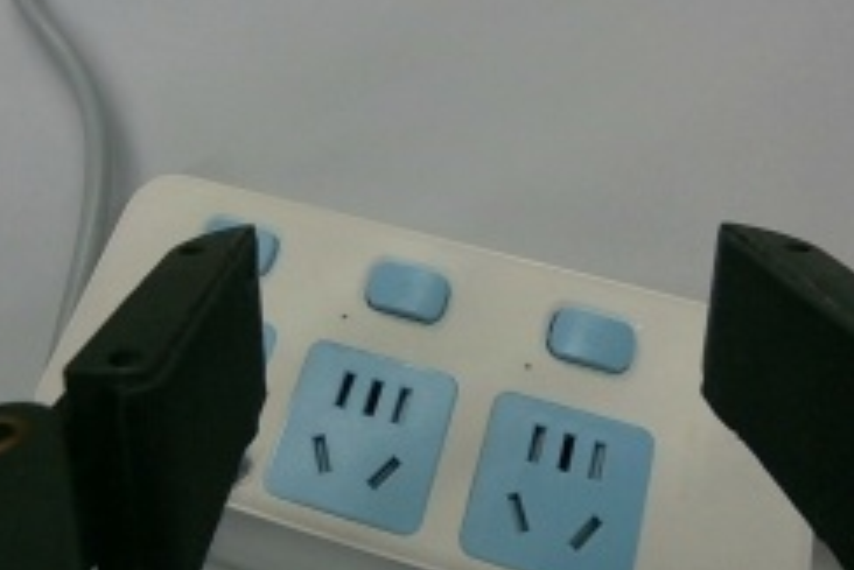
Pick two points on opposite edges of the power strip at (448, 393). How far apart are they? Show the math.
Physical span ~ 6.9 cm
Opposite edges: (406, 564), (484, 251)
Span in pixels = sqrt((484 - 406)**2 + (564 - 251)**2) = 323 px
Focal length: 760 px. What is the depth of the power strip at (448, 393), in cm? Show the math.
Distance = focal length * physical span / span in pixels = 760 * 6.9 / 323 = 16.2 cm
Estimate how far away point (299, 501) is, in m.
0.156
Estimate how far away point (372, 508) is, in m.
0.155
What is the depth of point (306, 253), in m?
0.180
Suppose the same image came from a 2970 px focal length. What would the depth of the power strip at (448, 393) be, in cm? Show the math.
Distance = focal length * physical span / span in pixels = 2970 * 6.9 / 323 = 63.4 cm
